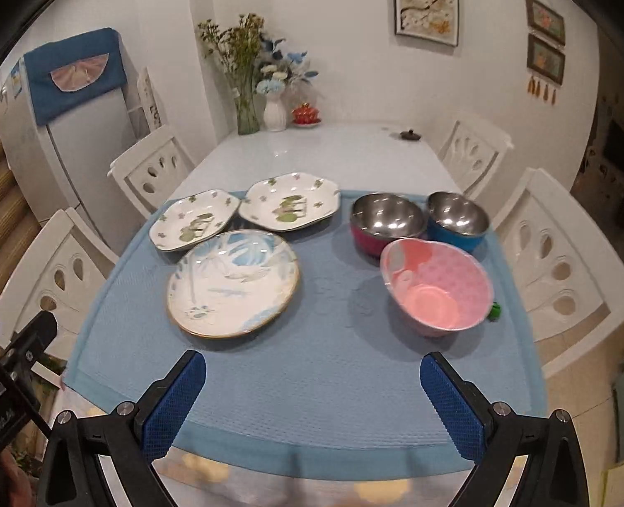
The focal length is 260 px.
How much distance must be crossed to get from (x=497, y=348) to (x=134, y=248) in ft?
2.104

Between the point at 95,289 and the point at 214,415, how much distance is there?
44.4 centimetres

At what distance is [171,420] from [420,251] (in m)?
0.313

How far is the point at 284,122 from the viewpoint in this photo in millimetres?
864

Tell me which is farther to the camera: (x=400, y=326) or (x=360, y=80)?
(x=360, y=80)

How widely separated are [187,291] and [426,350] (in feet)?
1.079

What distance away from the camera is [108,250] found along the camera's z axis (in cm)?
47.1

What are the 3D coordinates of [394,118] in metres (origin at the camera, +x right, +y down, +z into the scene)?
(0.325, -0.547, 0.885)

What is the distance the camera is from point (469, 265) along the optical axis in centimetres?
27.9

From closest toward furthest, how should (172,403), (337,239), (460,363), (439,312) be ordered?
(172,403) < (460,363) < (439,312) < (337,239)

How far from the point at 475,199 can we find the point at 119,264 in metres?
0.848

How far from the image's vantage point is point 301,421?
21.4 cm

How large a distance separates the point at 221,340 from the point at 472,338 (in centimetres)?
31.5

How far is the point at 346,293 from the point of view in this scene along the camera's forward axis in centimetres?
32.9

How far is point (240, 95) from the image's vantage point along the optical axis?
793 millimetres

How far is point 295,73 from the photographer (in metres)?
0.765

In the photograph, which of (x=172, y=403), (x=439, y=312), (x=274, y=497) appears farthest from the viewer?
(x=439, y=312)

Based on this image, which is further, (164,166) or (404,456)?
(164,166)

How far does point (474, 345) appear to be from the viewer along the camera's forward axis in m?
0.254

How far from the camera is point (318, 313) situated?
12.19 inches

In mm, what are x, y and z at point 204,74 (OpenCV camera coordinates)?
(-365, -633, 671)

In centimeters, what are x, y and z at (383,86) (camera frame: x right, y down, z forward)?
(26.6, -64.4, 79.5)

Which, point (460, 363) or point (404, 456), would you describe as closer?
point (404, 456)
